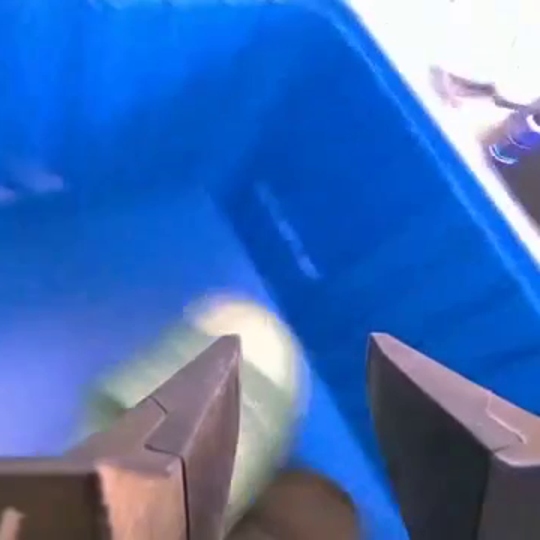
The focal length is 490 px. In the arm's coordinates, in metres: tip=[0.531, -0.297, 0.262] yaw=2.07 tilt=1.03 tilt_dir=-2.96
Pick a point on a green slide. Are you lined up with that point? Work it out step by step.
Green slide: pixel (266, 408)
Going straight down, the gripper lands at: (87, 505)
Error right in the image ≈ 0.086 m
Error up in the image ≈ 0.052 m
Image right, in the arm's axes = (cos(yaw), sin(yaw)) = (cos(2.07), sin(2.07)) = (-0.479, 0.878)
Image up, in the arm's axes = (-sin(yaw), cos(yaw)) = (-0.878, -0.479)
Move = error right × image right + error up × image up = 0.086 × (-0.479, 0.878) + 0.052 × (-0.878, -0.479) = (-0.087, 0.051) m
New position = tip + move = (0.531, -0.297) + (-0.087, 0.051) = (0.444, -0.246) m
Length of the move = √((-0.087)² + 0.051²) = 0.101 m
Lined up (within 0.02 m)? 0.101 ≥ 0.02, so no
